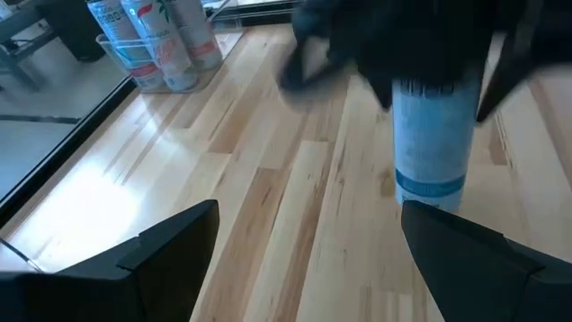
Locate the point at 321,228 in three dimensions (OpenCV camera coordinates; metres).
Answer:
(0.035, 0.066, 0.288)

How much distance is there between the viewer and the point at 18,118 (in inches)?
106.69

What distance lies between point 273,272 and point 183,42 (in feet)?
1.322

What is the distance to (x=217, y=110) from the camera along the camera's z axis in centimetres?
46.2

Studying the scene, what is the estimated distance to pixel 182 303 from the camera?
0.078 metres

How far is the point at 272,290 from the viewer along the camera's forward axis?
256 millimetres

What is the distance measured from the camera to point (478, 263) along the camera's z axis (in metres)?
0.070

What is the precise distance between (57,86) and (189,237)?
3.786 m

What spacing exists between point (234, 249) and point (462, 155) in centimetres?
21.9

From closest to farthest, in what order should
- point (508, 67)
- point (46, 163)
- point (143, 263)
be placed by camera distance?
point (143, 263) < point (508, 67) < point (46, 163)

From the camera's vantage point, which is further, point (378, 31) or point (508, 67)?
point (508, 67)

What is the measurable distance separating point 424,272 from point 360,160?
0.248m

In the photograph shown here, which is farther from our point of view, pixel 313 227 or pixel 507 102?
pixel 507 102

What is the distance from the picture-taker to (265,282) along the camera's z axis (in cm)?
26.3

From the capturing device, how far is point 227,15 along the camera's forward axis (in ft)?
2.137

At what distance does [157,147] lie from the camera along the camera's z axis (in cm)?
42.9

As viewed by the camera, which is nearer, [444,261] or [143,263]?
[143,263]

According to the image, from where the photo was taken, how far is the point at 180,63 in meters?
0.487

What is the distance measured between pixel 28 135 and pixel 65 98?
49.6 cm

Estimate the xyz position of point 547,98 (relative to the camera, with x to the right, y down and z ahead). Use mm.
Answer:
(306, -73, 336)

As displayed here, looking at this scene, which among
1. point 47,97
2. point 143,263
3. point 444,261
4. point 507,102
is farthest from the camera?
point 47,97

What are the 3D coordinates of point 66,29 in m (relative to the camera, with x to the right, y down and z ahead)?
(-2.230, -1.336, 2.950)

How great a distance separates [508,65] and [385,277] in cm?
17.8
